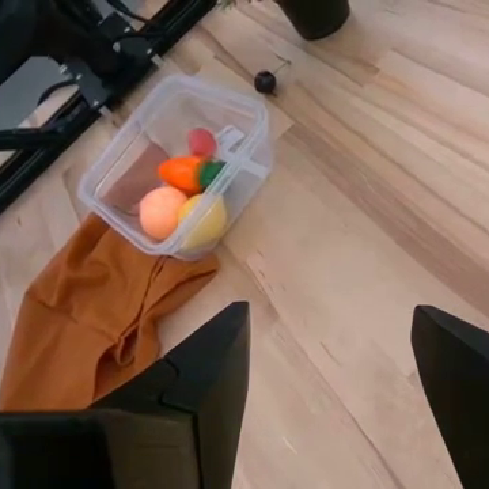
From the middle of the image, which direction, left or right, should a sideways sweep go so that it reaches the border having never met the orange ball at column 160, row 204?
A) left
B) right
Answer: B)
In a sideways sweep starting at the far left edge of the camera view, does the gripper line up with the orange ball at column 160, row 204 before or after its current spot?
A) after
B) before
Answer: B)
